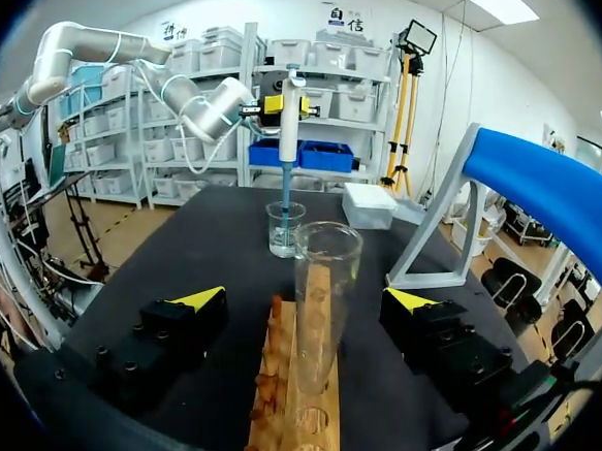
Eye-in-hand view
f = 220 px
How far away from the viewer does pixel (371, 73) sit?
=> 133.7 centimetres
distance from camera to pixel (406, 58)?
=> 109.1 centimetres
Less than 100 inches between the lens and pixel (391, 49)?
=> Yep
